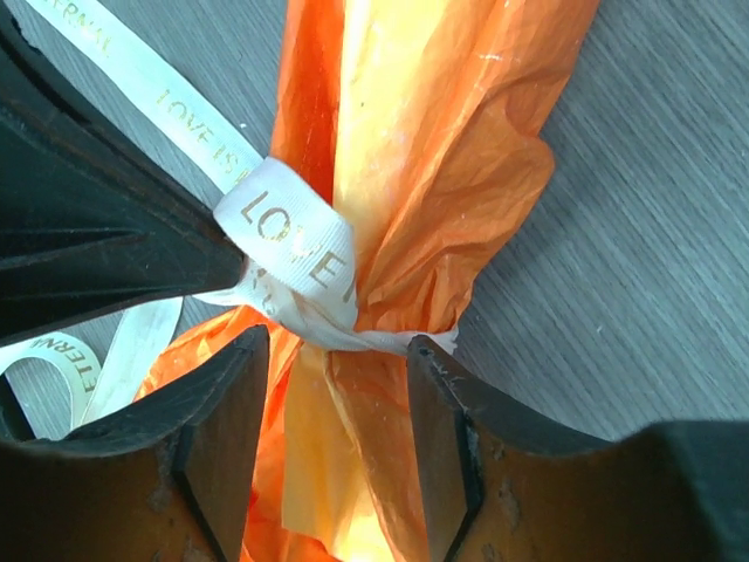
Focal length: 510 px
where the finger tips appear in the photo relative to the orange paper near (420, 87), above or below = below
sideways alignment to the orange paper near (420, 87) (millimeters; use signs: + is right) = 21
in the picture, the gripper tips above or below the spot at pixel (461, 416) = above
